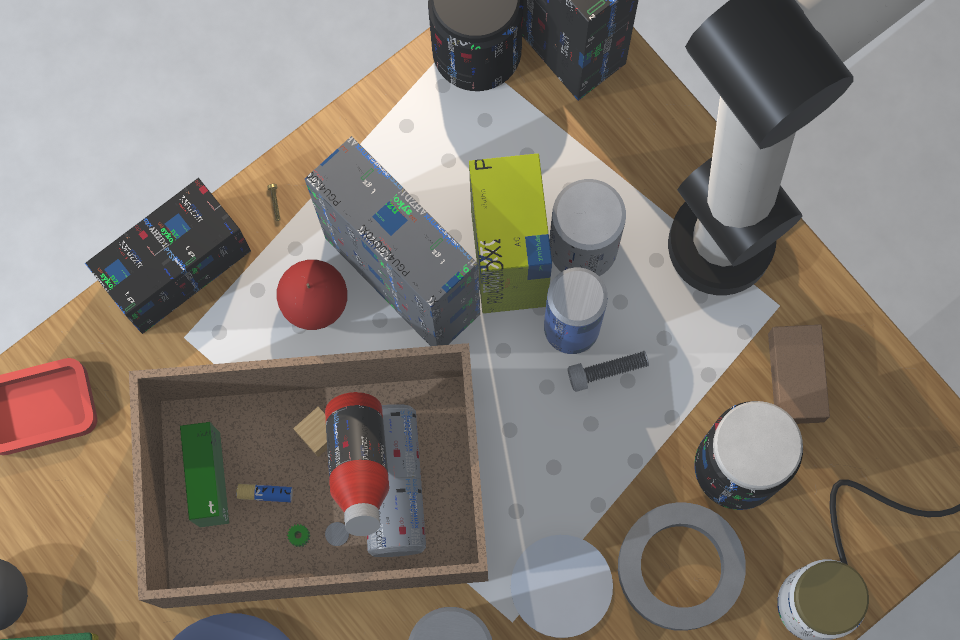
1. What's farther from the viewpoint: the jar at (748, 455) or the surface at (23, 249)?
surface at (23, 249)
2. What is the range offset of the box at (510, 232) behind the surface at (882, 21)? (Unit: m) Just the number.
0.37
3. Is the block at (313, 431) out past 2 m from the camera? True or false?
false
